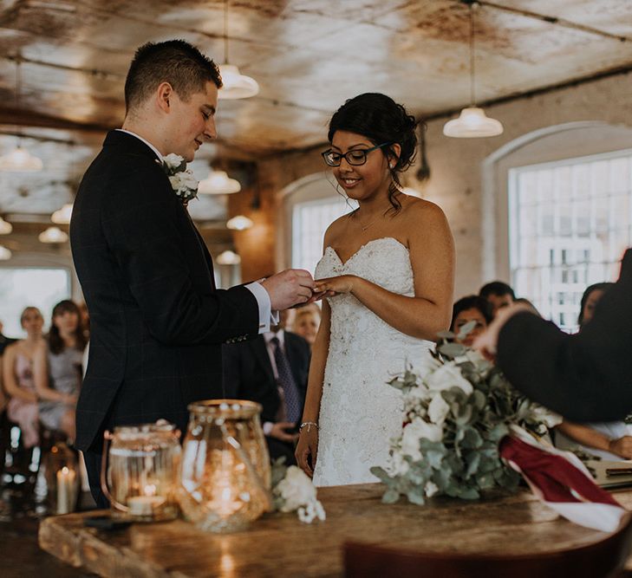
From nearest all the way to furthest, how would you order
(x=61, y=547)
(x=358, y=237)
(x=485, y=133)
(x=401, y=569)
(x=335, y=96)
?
(x=401, y=569) < (x=61, y=547) < (x=358, y=237) < (x=485, y=133) < (x=335, y=96)

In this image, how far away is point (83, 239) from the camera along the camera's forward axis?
7.76 ft

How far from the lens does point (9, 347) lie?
827 centimetres

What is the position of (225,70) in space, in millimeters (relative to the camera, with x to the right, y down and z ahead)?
(-600, -1455, 6344)

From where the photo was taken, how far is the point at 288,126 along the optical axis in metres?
11.5

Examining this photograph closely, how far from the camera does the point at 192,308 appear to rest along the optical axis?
2244 mm

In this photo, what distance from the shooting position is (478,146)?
10.1 meters

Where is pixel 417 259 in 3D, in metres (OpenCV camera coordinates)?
(0.32, -0.09, 3.00)

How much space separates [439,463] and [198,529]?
19.2 inches

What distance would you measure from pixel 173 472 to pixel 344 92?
8290mm

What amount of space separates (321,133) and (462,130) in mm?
4441

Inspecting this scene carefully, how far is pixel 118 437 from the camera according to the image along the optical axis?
1.69m

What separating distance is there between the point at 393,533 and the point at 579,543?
314mm

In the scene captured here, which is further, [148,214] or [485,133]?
[485,133]

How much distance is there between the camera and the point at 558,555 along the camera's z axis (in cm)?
128

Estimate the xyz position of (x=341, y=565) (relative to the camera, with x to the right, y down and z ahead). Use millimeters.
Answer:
(38, 421, 1451)

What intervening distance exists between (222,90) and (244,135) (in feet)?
19.3

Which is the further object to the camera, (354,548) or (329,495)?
(329,495)

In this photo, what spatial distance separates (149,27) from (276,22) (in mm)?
1010

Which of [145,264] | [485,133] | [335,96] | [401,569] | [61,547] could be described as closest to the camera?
[401,569]

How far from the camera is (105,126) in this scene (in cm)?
1182

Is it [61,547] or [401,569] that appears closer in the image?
[401,569]

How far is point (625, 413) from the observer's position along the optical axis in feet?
4.93
